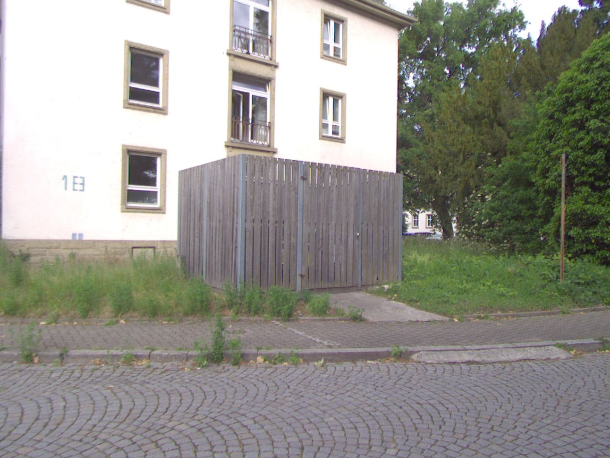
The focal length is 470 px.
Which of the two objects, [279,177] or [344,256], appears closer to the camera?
[279,177]

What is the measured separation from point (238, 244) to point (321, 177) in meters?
2.18

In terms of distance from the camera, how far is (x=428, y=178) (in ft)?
82.6

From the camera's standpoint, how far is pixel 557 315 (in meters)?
8.18

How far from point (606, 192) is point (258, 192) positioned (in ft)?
32.6

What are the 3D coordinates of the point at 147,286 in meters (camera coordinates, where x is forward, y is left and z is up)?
(9.05, 3.02, -1.07)

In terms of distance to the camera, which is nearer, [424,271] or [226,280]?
[226,280]

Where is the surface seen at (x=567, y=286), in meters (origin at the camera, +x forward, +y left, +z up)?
(9.16, -5.17, -1.10)

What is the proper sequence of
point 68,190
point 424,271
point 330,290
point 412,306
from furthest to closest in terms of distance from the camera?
point 68,190, point 424,271, point 330,290, point 412,306

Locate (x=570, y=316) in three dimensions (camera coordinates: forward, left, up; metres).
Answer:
(8.09, -4.63, -1.47)

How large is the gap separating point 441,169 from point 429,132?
2.16 metres

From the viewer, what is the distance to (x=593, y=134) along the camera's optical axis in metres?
12.2

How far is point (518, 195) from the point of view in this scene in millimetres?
16518

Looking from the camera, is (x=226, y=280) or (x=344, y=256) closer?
(x=226, y=280)

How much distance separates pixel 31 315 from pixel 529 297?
339 inches

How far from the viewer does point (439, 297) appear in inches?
339

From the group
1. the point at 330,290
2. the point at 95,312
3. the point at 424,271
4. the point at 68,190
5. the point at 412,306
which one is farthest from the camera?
the point at 68,190

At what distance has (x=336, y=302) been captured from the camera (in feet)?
27.1

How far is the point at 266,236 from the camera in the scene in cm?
861

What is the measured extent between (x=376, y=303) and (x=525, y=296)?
2.85 m

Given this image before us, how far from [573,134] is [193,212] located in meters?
10.4

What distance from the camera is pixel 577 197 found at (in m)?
12.7

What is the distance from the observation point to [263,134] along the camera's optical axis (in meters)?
21.2
